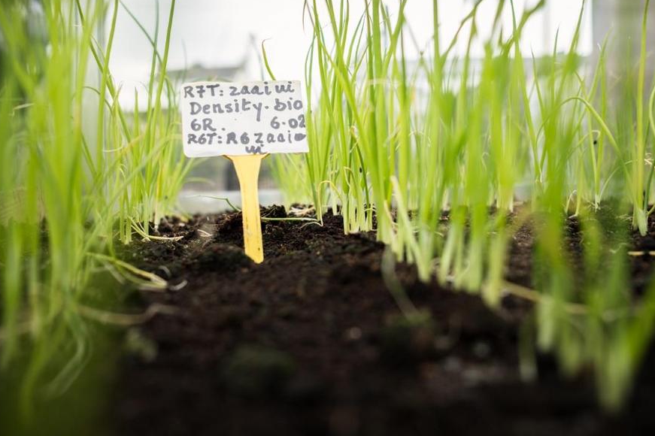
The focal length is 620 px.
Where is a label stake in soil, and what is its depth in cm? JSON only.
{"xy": [244, 134], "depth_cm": 32.2}
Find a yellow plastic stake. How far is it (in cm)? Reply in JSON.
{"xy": [250, 203], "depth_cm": 32.0}
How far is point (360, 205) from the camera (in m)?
0.35
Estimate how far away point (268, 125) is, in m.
0.32
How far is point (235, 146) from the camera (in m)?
0.32
